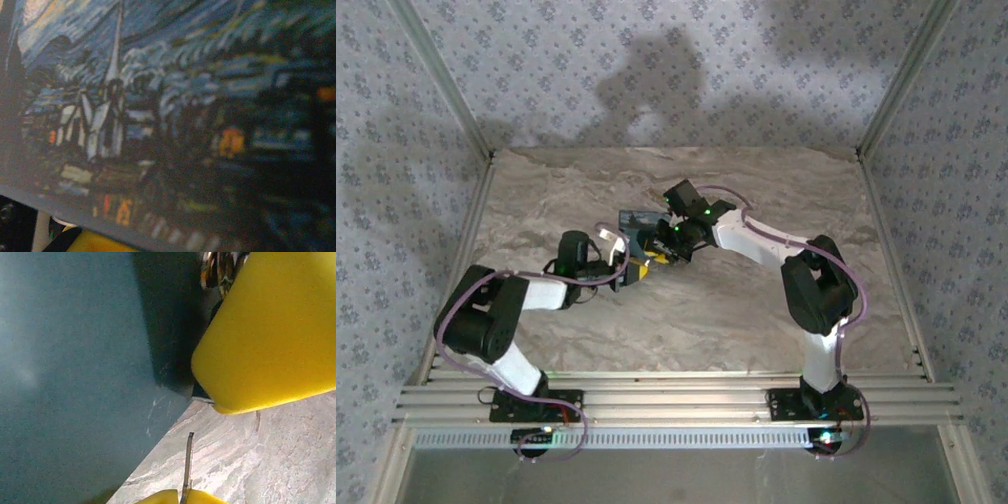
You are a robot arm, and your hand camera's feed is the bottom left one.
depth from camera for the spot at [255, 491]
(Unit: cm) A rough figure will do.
21 cm.
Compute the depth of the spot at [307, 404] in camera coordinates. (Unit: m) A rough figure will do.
0.32 m.
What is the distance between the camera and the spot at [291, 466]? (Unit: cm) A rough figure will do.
25 cm.
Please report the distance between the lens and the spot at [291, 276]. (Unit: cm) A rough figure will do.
5 cm.
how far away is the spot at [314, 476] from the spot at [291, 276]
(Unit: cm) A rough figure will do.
26 cm.
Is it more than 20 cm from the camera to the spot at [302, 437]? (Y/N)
Y.
